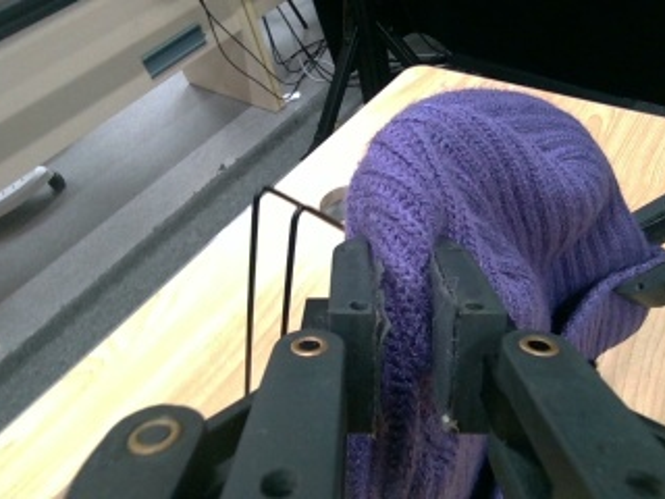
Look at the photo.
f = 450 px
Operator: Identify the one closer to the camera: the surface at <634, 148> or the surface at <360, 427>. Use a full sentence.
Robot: In the comparison between the surface at <634, 148> and the surface at <360, 427>, the closer to the camera is the surface at <360, 427>.
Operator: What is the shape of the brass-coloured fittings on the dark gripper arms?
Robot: Round, like rings
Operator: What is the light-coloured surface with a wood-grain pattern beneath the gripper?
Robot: It is a tabletop.
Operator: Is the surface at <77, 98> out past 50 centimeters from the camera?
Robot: yes
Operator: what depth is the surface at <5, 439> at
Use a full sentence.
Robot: The z-distance from the camera to the surface at <5, 439> is 36.7 centimeters.
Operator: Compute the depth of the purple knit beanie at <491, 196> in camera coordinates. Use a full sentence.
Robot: The z-distance from the camera to the purple knit beanie at <491, 196> is 12.6 centimeters.
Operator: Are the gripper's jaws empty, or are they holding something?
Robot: The gripper's jaws are holding part of a knitted fabric item.
